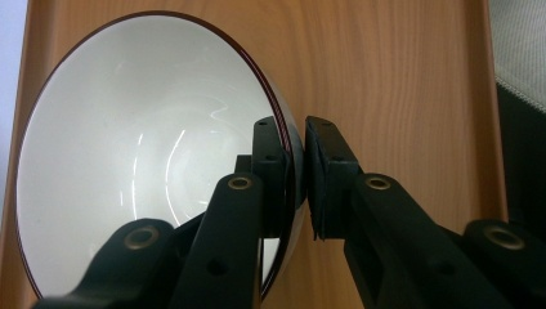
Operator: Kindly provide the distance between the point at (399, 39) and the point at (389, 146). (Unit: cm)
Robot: 6.1 cm
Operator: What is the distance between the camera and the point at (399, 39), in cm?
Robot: 15.5 cm
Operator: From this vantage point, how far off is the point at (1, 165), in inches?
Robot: 7.1 in
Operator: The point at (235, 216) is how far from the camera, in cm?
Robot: 6.3 cm
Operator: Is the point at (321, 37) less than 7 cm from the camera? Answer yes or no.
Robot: no
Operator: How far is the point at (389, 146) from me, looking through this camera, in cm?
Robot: 15.0 cm
